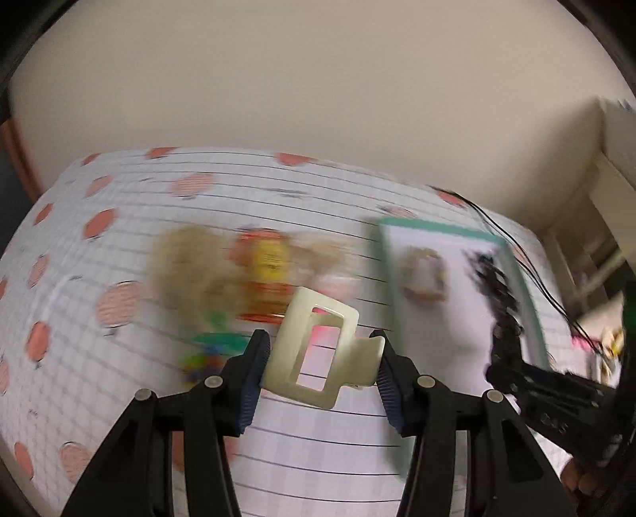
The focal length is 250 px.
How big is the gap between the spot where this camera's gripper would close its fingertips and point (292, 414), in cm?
10.5

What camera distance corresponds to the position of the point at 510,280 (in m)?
0.29

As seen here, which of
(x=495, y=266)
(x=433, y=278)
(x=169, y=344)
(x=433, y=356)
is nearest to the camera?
(x=169, y=344)

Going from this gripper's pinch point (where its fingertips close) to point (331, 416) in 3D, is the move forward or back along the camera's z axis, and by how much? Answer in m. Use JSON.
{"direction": "forward", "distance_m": 0.057}

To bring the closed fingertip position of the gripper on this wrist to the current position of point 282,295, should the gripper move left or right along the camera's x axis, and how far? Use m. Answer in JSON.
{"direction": "left", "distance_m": 0.031}

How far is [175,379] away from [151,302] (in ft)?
0.30

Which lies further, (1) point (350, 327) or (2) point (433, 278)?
(2) point (433, 278)

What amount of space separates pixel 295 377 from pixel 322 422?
0.400 feet

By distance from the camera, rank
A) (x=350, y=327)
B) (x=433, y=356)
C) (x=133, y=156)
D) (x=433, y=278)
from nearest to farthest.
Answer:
(x=350, y=327), (x=433, y=356), (x=433, y=278), (x=133, y=156)

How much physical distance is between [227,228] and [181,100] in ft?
1.04

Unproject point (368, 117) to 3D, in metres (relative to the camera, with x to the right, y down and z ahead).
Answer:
(0.088, -0.268, 0.351)

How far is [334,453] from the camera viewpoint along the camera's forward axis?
168 millimetres

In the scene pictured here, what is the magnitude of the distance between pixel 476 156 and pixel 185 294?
20.71 inches

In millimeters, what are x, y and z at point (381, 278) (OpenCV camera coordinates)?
(74, 6, 273)

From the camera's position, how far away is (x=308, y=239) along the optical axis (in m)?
0.26

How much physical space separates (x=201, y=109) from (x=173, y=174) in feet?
0.46

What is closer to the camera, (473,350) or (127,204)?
(473,350)

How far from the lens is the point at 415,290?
263 mm

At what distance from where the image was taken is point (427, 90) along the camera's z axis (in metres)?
0.29

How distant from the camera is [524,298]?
0.26 metres

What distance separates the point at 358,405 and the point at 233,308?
0.476 ft

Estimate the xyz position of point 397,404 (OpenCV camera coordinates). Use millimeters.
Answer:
(28, 46, 73)

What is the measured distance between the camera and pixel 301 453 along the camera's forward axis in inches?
6.54

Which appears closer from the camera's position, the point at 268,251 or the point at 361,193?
the point at 268,251

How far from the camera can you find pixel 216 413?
6.5cm

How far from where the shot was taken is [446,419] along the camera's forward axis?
0.184 ft

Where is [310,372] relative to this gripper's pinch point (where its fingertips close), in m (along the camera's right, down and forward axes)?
(-0.006, 0.055, 0.078)
